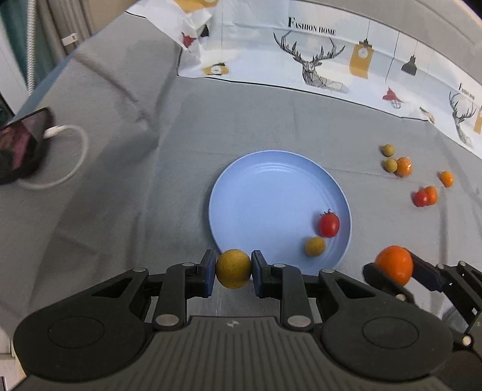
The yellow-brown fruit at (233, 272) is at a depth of 125 millimetres.
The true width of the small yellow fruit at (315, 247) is 29 millimetres.
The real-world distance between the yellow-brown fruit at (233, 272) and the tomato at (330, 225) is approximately 200 millimetres.
